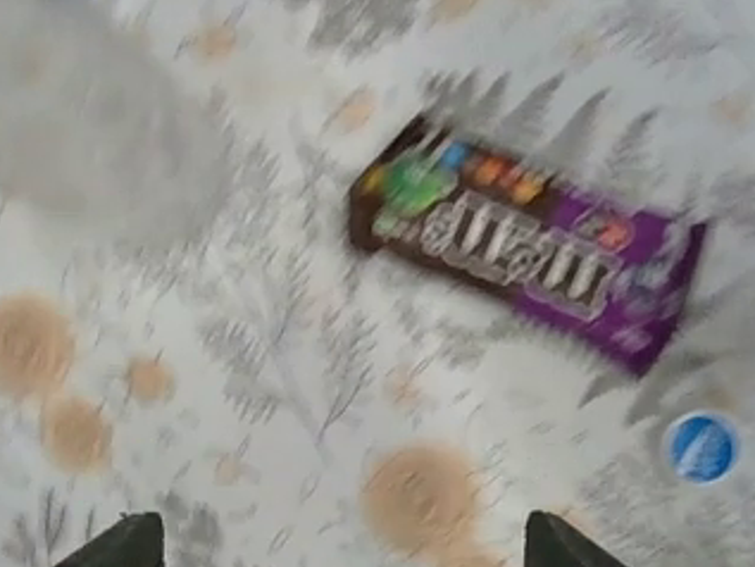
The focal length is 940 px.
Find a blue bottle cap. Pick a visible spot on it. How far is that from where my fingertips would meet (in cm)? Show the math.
Where the fingertips would meet: pixel (342, 536), depth ~ 14.9 cm
Blue bottle cap: pixel (701, 446), depth ~ 34.4 cm
Forward = object depth - fingertip depth = 34.4 - 14.9 = 19.5 cm
Right of the fingertips ~ 13.0 cm
Down from the fingertips ~ -0.8 cm
Distance = sqrt(forward**2 + right**2 + down**2) = sqrt(19.5**2 + 13.0**2 + (-0.8)**2) = 23.4 cm
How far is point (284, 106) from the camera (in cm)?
36.6
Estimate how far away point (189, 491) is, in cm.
37.7
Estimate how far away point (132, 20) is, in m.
0.37
